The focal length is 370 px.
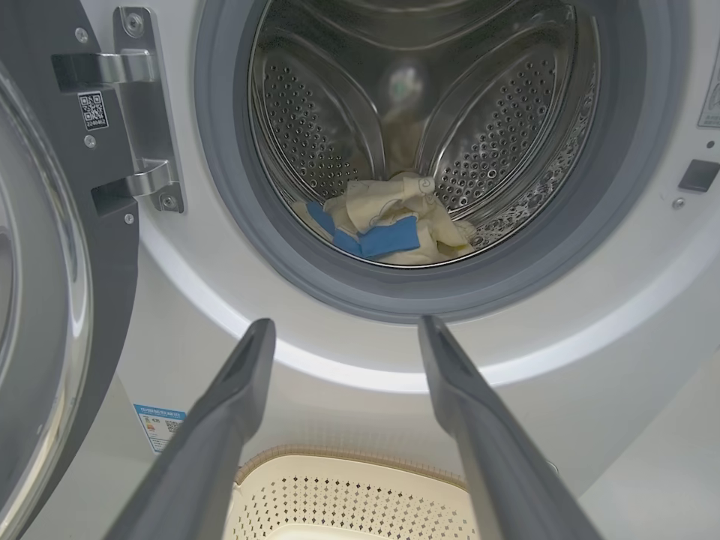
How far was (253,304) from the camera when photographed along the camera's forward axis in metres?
0.339

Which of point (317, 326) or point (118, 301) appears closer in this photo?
point (118, 301)

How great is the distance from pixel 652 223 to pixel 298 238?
0.281 metres

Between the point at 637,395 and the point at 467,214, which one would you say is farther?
the point at 467,214

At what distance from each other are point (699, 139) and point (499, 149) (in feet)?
1.176

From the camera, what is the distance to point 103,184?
0.214m

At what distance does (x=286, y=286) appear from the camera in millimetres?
329

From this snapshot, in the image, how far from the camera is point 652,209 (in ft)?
0.912

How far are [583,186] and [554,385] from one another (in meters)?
0.185

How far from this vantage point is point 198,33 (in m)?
0.231

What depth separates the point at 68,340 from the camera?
13.3cm

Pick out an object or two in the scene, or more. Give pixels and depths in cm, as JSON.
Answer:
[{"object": "metal hinge", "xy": [141, 112], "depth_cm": 24.8}, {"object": "cream basket", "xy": [346, 495], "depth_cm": 40.1}, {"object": "white washing machine", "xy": [685, 314], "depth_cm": 30.3}]

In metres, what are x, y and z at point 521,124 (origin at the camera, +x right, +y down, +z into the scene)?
(0.246, -0.222, 0.573)

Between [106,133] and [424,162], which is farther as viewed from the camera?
[424,162]

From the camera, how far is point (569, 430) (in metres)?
0.388

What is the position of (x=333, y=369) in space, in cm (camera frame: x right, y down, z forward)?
(-2.6, 10.1, 36.3)

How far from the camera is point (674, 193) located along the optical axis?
27.0cm

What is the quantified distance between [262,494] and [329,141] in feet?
1.662
